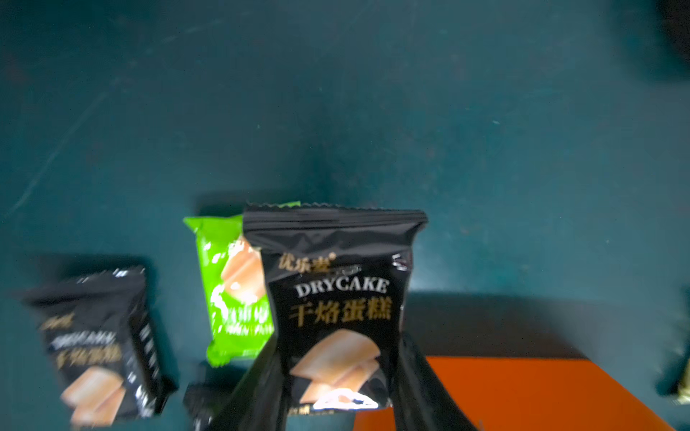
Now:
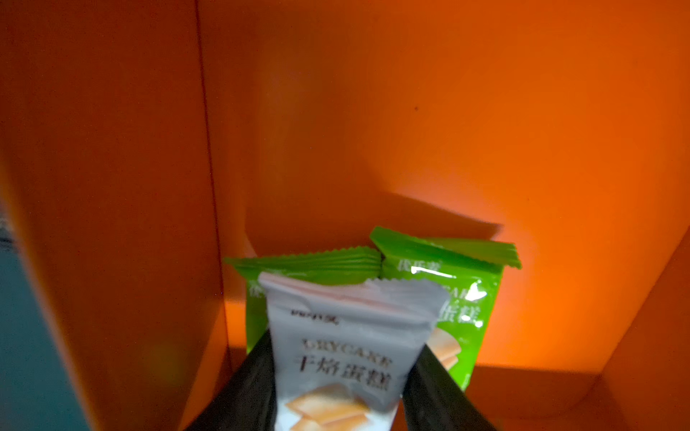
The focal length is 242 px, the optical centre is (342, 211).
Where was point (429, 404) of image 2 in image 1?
on the gripper
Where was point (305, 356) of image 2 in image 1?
moved
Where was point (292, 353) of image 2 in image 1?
moved
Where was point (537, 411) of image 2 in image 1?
out of view
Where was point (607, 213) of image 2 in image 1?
out of view
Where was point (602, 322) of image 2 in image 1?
out of view
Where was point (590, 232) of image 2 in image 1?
out of view
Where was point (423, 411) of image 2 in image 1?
on the gripper
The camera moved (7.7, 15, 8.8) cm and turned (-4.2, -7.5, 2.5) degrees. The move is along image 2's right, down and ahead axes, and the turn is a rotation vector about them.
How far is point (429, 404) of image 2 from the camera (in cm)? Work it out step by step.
In image 1: it moves with the camera, so can't triangulate
Depth by eye ≈ 6.8 cm
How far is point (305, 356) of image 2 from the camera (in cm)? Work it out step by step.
In image 1: it moved, so can't triangulate
Depth by eye ≈ 6.8 cm
